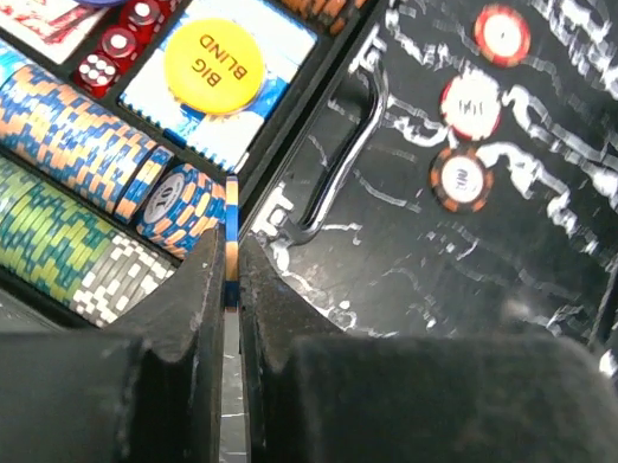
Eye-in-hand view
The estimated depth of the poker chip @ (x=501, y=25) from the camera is 332mm.
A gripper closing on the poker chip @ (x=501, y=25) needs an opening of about 40mm.
